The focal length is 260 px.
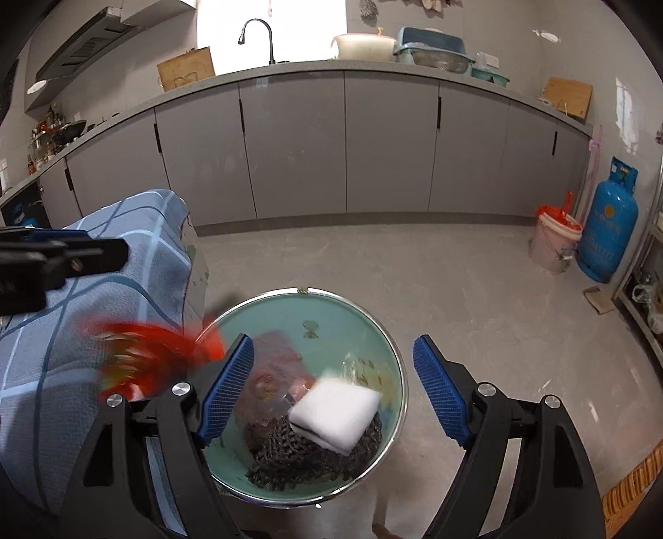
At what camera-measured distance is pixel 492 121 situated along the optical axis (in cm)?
86.3

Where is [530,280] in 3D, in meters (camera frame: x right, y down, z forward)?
(0.856, 0.035, 0.861)

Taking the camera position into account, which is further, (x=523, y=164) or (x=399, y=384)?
(x=523, y=164)

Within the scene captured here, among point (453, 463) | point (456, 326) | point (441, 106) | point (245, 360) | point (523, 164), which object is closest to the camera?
point (245, 360)

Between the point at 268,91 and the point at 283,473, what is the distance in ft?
3.632

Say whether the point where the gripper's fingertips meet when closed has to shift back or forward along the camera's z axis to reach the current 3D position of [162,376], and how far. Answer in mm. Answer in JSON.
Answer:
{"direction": "forward", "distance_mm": 21}

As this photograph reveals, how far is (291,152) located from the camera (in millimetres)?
973

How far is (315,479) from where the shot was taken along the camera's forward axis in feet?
0.537

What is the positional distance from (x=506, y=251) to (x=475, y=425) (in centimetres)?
127.0

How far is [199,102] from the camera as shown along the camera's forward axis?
0.783 metres

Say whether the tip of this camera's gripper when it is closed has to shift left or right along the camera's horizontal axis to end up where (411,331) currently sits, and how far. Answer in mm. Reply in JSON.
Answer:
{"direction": "right", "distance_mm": 239}

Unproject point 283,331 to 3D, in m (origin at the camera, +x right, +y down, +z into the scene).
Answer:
(-0.059, 0.072, 0.304)

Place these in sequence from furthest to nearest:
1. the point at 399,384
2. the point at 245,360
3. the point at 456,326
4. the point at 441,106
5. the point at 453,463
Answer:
the point at 441,106, the point at 456,326, the point at 453,463, the point at 399,384, the point at 245,360

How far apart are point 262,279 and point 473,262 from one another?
2.837 ft

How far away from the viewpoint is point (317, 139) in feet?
3.096

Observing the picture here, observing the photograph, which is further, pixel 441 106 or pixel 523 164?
pixel 523 164

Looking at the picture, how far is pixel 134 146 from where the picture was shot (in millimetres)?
838

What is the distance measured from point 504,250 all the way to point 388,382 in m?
1.153

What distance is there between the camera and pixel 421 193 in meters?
1.111

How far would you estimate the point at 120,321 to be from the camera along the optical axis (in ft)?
0.464

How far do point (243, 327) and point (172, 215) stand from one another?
285 mm

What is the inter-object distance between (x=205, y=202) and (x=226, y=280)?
425 millimetres

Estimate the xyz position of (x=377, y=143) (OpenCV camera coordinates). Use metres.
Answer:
(0.189, -0.540, 0.960)

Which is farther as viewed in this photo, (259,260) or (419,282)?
(259,260)

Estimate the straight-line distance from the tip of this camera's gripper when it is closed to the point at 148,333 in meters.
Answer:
0.138

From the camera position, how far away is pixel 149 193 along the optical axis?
1.234ft

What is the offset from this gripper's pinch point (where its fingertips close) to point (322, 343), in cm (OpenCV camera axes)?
(-1.3, 5.6, 19.4)
